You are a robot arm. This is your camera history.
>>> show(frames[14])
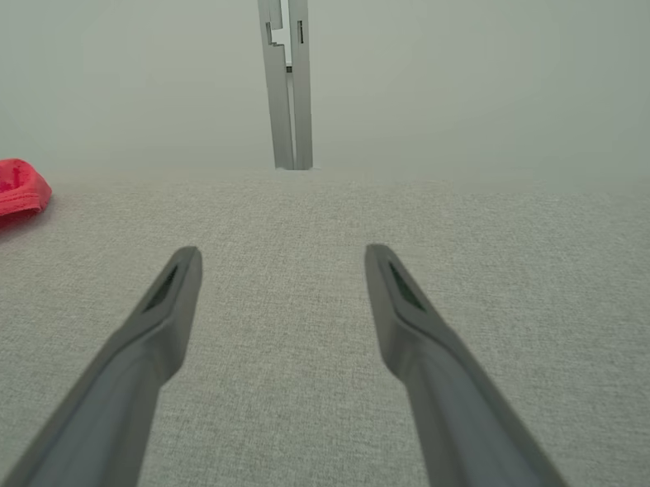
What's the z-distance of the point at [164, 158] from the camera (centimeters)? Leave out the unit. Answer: 82.4
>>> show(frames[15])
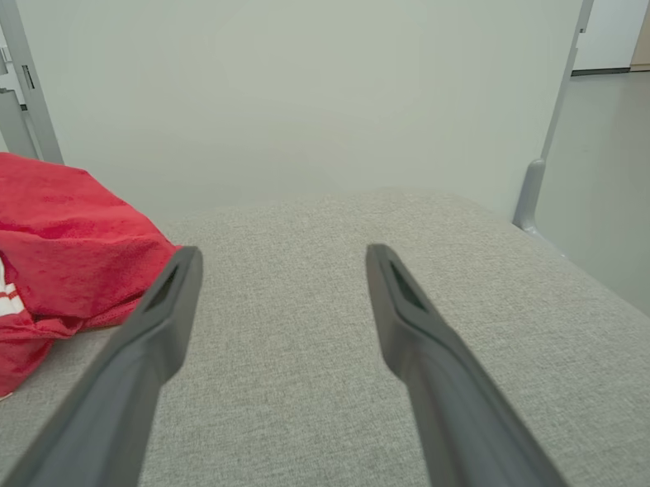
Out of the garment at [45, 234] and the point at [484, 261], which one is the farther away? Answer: point at [484, 261]
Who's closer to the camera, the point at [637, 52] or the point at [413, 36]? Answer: point at [413, 36]
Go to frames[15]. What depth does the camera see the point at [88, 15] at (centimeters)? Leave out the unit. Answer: 54.2
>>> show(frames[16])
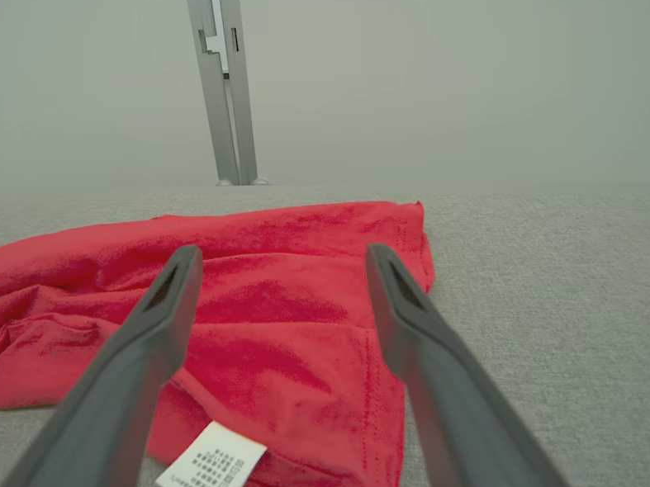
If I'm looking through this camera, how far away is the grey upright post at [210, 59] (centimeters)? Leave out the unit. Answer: 64.7
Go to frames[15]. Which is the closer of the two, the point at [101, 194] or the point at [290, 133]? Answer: point at [101, 194]
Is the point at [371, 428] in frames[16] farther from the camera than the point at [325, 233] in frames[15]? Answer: no
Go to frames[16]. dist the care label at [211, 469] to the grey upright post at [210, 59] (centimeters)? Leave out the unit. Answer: 65.3
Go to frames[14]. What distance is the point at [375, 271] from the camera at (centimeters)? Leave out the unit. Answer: 10.3
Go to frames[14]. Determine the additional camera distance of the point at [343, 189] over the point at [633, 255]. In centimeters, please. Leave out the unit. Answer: 10.3
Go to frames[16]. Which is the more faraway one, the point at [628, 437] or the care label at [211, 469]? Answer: point at [628, 437]
